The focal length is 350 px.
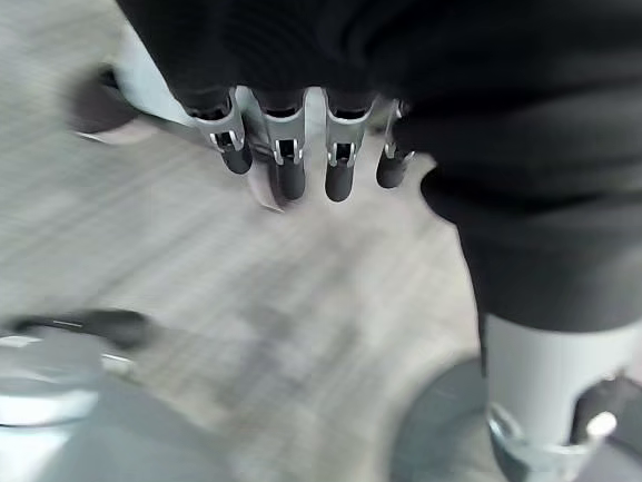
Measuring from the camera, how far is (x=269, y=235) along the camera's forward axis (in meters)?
0.661

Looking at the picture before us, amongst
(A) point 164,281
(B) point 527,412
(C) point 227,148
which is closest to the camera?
(B) point 527,412

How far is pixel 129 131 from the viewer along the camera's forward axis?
1.834 feet

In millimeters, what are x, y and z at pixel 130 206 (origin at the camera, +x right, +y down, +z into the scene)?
(-294, -52, 543)

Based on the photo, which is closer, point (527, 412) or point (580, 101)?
point (580, 101)

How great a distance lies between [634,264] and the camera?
5.5 centimetres

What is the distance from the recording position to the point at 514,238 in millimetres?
63

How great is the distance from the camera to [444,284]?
3.009 feet

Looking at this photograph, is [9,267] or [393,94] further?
[9,267]

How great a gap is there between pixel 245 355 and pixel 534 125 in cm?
61.1

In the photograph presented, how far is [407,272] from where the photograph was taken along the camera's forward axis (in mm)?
846

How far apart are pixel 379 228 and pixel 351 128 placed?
69.2 cm

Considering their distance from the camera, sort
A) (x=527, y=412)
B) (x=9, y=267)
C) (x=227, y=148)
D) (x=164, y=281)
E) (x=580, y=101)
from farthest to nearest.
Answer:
1. (x=164, y=281)
2. (x=9, y=267)
3. (x=227, y=148)
4. (x=527, y=412)
5. (x=580, y=101)

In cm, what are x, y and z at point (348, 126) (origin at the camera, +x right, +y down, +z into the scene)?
(1.1, -4.3, 13.6)

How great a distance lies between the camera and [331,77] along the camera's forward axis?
77 millimetres

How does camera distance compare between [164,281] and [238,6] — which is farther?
[164,281]

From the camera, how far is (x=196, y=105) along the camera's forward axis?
11.2 centimetres

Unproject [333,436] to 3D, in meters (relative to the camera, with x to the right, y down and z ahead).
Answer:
(0.024, 0.387, 0.668)

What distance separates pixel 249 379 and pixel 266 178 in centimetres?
37.0

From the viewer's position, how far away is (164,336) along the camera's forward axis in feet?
1.754

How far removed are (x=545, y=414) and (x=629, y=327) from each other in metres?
0.035

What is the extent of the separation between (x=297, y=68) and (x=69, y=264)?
0.541m

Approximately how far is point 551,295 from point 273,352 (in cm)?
60.8
